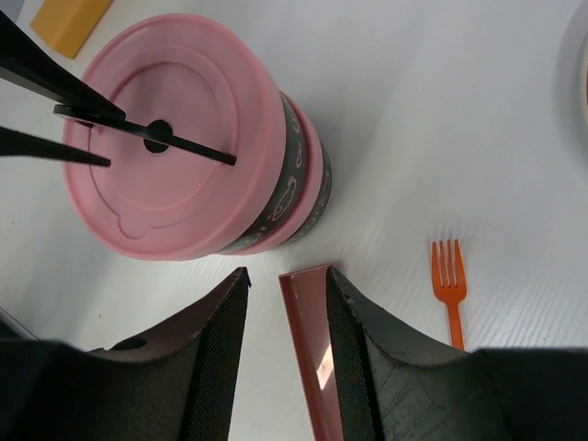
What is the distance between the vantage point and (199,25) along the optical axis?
6.64 inches

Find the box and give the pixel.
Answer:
[295,183]

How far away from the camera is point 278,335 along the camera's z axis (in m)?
0.30

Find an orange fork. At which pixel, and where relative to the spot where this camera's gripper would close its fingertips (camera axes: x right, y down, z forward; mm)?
[451,286], offset (119, 26, 113)

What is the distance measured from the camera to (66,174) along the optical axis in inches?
7.45

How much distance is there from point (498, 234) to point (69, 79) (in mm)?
269

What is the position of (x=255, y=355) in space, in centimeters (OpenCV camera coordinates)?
(-3.3, 11.3, 30.8)

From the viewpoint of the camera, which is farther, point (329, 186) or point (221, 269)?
point (221, 269)

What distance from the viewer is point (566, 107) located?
250 millimetres

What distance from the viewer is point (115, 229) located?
18.1 centimetres

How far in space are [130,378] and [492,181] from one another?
0.910ft

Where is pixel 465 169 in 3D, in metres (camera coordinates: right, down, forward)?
(0.128, -0.040, 0.267)

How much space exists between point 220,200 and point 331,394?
0.20 meters

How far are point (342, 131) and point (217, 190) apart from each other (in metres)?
0.17

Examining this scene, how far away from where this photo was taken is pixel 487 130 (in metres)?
0.26

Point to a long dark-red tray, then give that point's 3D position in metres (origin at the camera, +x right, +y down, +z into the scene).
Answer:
(317, 359), at (0.019, 0.109, 0.289)

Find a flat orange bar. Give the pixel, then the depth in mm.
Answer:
[71, 20], 370 mm

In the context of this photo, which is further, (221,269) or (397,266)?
(221,269)

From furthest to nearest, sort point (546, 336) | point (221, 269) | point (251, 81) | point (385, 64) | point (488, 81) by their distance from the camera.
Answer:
point (221, 269), point (385, 64), point (488, 81), point (546, 336), point (251, 81)

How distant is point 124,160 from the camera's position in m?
0.18

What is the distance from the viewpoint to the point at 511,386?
3.2 centimetres
